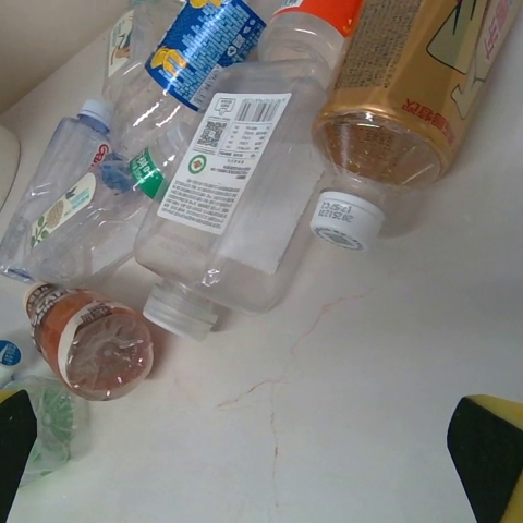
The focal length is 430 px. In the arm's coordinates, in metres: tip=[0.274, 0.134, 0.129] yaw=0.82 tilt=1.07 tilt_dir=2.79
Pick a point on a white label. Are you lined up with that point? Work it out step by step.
White label: at (231, 138)
Where the gripper would land if lowered vertically: (403, 447)
Error right in the image ~ -0.053 m
Error up in the image ~ 0.159 m
Image right, in the arm's axes = (cos(yaw), sin(yaw)) = (cos(0.82), sin(0.82)) = (0.682, 0.731)
Image up, in the arm's axes = (-sin(yaw), cos(yaw)) = (-0.731, 0.682)
Move = error right * image right + error up * image up = -0.053 * (0.682, 0.731) + 0.159 * (-0.731, 0.682) = (-0.152, 0.070) m
Goal = tip + move = (0.274, 0.134) + (-0.152, 0.070) = (0.122, 0.204) m
Distance to move = sqrt((-0.152)**2 + 0.070**2) = 0.167 m
Lined up (within 0.02 m)? 0.167 >= 0.02, so no
